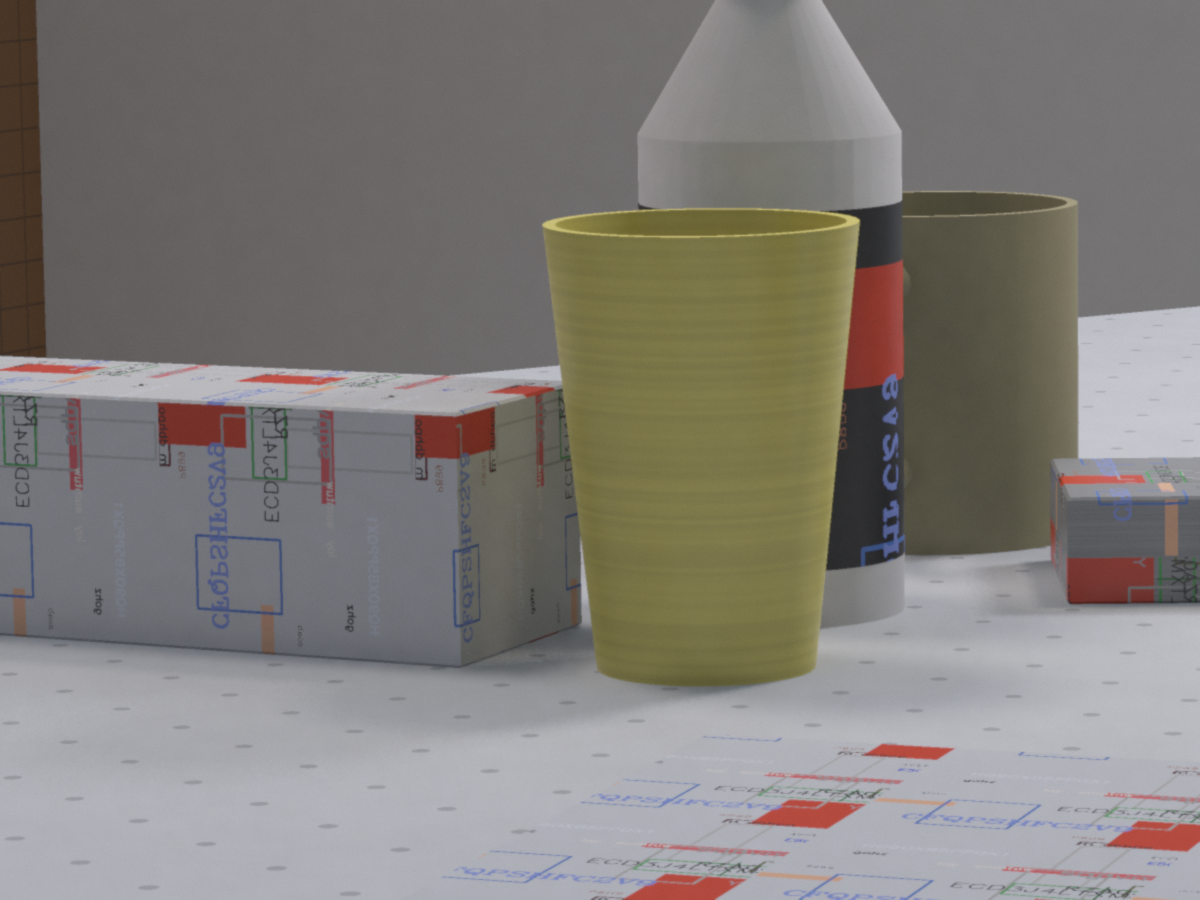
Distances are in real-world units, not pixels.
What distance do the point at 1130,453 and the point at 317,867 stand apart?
64.9 cm

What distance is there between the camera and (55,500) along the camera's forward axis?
4.380ft

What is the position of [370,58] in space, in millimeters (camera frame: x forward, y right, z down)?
(5537, -247, -422)

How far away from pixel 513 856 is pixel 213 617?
0.267 meters

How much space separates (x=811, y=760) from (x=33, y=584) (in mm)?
266

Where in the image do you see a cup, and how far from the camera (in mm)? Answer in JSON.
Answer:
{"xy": [703, 431], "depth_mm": 1244}

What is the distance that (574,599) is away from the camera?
134.6 centimetres

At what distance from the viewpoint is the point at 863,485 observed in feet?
4.405

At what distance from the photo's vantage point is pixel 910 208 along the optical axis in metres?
1.527

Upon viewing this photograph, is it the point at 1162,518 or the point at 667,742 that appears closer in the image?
the point at 667,742

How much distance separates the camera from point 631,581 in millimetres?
1260

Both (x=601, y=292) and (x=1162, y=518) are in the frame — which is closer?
(x=601, y=292)

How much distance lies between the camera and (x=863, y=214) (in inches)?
52.51

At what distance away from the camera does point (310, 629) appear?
4.287 ft

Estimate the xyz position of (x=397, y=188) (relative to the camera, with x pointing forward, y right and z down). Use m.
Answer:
(5.540, -0.218, -0.282)

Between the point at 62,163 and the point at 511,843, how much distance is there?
4735 mm

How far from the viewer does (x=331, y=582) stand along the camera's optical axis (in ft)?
4.272
